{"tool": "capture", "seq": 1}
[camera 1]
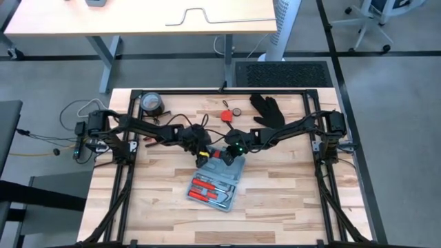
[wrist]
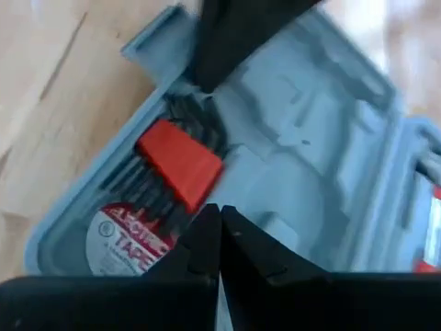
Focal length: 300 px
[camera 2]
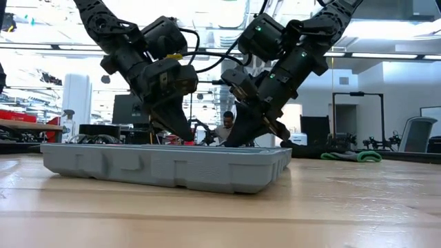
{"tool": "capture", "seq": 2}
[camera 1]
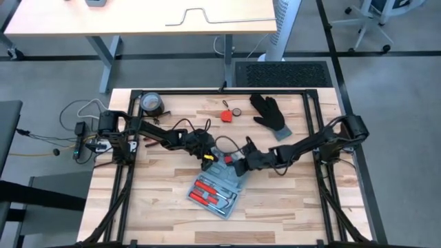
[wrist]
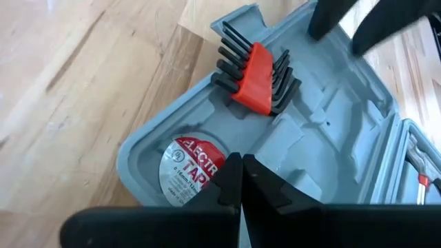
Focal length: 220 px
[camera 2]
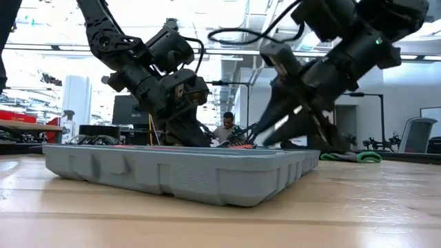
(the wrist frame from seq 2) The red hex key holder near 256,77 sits 0.123 metres from the camera.
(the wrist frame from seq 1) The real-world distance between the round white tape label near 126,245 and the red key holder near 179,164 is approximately 0.037 metres.
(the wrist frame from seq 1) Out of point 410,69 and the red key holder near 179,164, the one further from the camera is point 410,69.
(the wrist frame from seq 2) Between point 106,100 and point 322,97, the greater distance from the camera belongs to point 322,97.
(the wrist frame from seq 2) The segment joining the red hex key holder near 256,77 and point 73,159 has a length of 0.096 metres.
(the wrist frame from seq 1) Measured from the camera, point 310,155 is 0.167 metres away.
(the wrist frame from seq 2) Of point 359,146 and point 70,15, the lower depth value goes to point 70,15.
